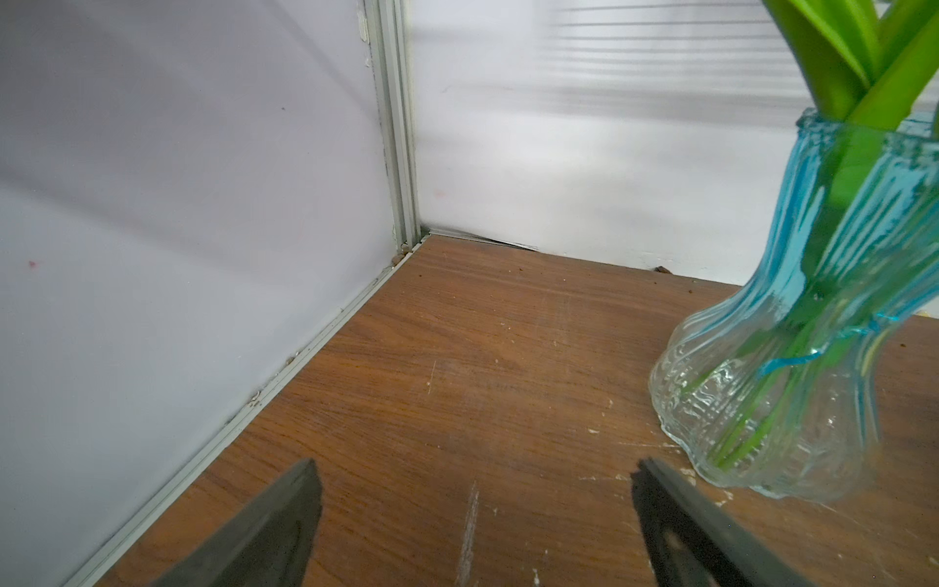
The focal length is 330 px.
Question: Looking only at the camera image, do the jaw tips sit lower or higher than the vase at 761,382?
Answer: lower

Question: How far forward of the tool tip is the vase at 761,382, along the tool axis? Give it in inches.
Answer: 3.0

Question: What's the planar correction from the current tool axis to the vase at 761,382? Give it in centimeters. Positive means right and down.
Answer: 15.9, 3.6

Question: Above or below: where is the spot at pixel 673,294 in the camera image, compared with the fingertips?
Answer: above

